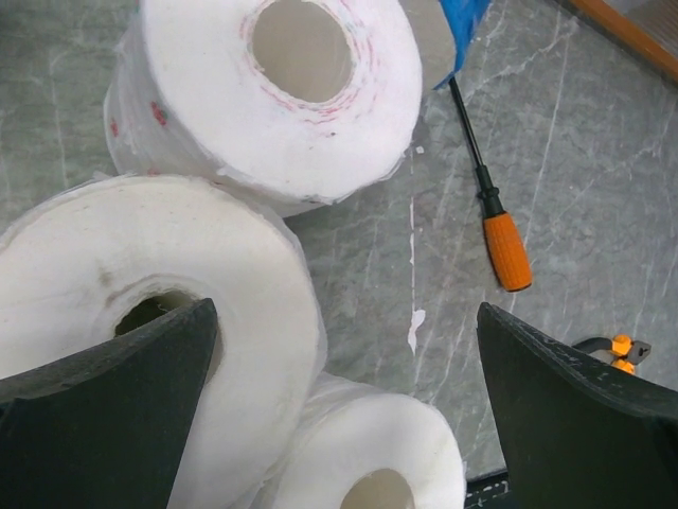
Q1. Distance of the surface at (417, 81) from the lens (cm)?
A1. Its depth is about 19.3 cm.

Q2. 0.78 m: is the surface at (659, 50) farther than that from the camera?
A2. No

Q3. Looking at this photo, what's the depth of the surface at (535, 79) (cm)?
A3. Roughly 42.9 cm.

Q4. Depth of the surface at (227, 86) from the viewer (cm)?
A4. Roughly 14.9 cm.

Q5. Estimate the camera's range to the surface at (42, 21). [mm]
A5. Approximately 224 mm.

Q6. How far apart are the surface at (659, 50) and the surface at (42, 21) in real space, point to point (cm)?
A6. Roughly 62.3 cm.

